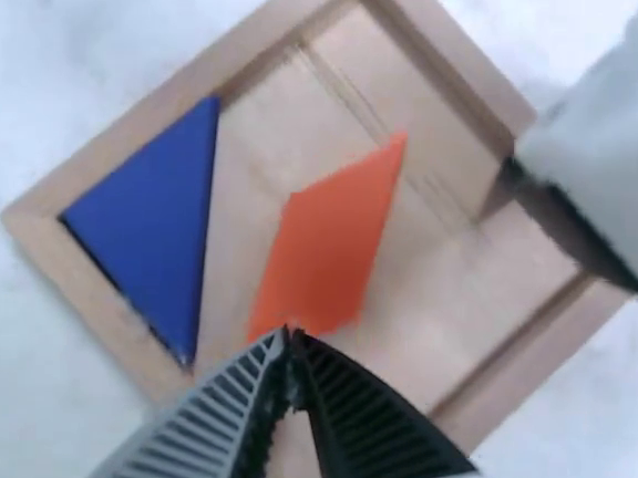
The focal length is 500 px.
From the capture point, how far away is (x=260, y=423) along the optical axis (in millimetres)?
98

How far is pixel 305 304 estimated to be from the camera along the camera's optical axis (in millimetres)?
131

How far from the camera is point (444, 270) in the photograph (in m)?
0.13

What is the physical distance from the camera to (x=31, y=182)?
0.13 metres

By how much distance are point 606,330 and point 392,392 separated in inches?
2.77

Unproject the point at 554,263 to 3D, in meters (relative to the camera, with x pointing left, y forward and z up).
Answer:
(-0.064, 0.136, -0.007)

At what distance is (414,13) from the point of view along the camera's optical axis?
0.14 m

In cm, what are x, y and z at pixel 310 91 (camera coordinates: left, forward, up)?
(0.2, 13.6, 4.0)

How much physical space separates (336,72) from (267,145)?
2.7 centimetres

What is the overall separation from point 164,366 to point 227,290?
2.5cm

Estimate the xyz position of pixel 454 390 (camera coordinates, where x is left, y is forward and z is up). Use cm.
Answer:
(-3.6, 13.2, -4.0)

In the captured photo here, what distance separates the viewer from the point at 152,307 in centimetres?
12.9

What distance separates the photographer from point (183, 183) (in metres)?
0.13

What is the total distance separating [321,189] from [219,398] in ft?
0.20

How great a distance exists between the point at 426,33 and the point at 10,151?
0.11 metres

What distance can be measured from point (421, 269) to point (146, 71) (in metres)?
0.09

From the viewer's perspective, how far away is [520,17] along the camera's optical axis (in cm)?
13.8

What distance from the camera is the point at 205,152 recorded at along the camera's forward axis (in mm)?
131
